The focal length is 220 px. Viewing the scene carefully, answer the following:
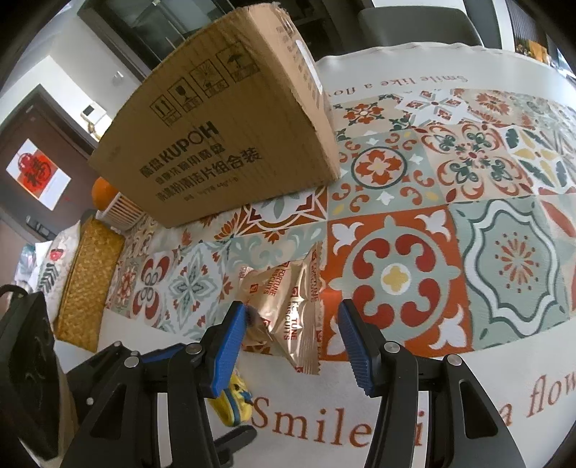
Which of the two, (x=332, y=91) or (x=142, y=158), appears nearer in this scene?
(x=142, y=158)

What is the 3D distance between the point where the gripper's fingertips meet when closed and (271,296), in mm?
20

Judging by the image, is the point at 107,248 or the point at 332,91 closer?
the point at 332,91

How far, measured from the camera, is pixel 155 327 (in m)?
0.203

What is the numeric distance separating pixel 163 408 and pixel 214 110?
0.263 m

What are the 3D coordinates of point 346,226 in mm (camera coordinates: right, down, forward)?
(40, -15, 157)

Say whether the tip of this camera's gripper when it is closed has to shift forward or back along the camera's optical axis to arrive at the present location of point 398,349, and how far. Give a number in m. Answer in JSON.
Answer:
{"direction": "back", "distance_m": 0.057}

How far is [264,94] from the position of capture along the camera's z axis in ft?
0.353

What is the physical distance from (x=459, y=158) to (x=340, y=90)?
22.0cm

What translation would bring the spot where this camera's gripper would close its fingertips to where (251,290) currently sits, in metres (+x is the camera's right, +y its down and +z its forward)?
(-0.025, -0.011, 0.002)

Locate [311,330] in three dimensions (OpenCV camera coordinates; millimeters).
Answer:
(10, 41, 105)

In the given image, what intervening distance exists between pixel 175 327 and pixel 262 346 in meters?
0.107

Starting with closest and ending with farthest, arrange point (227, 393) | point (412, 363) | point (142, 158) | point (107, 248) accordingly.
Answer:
point (412, 363), point (227, 393), point (142, 158), point (107, 248)

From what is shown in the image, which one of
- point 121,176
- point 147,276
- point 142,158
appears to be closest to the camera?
point 142,158

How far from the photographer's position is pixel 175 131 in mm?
132

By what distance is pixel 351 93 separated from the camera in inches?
9.87

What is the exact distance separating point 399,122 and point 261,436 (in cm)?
30.1

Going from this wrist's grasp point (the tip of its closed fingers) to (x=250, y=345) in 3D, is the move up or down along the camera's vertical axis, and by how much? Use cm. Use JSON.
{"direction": "down", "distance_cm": 3.4}

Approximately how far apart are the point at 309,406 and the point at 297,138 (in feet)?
0.566

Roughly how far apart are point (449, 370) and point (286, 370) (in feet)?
0.327

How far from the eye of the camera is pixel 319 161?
0.507 feet

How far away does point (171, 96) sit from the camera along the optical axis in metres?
0.105

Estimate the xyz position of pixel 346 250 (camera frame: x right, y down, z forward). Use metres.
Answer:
(0.038, 0.001, 0.149)

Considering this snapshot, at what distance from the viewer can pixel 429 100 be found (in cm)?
18.2

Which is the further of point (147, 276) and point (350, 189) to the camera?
point (147, 276)

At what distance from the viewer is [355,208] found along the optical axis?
0.527 feet

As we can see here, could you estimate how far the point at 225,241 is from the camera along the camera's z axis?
210 millimetres
